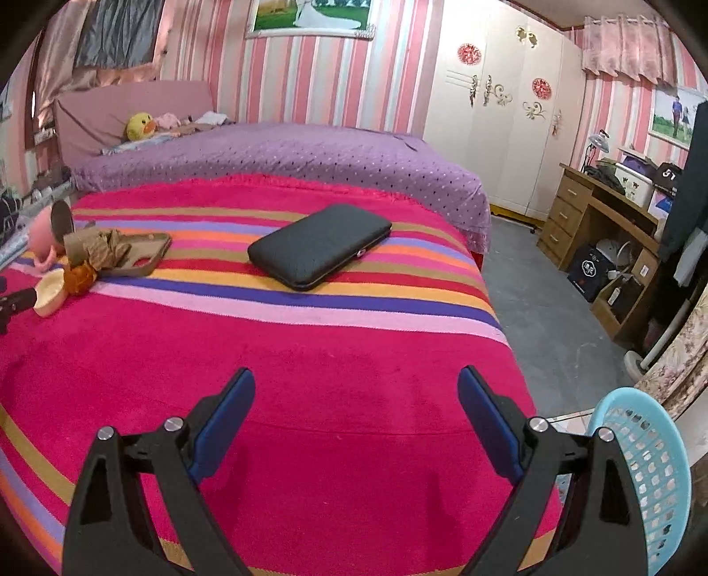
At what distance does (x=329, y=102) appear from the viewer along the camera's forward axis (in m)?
2.299

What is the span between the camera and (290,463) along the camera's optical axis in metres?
0.115

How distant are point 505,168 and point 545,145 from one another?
20.93 inches

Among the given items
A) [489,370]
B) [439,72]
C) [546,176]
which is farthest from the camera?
[546,176]

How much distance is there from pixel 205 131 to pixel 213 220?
6.773ft

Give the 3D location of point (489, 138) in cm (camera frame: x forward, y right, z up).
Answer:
(190.4, 117.2, 132.8)

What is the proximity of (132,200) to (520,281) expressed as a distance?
1.686 m

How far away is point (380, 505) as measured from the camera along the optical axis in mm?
102

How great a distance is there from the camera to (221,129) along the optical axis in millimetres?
1691

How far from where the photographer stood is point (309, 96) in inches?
88.97

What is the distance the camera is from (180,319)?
178 mm

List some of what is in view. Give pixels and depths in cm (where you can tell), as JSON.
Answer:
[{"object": "wooden desk", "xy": [597, 221]}, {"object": "light blue basket", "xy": [654, 478]}, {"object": "black case", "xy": [319, 244], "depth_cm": 25.8}, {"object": "purple bed", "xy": [288, 155], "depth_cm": 88.7}]

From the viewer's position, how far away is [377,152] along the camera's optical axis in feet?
3.186

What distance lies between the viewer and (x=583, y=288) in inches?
54.26

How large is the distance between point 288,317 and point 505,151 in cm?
257.8

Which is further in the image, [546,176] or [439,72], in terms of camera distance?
[546,176]

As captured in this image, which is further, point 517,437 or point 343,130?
point 343,130

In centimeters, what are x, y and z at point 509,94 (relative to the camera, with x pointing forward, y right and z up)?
(161.9, 134.3, 170.5)
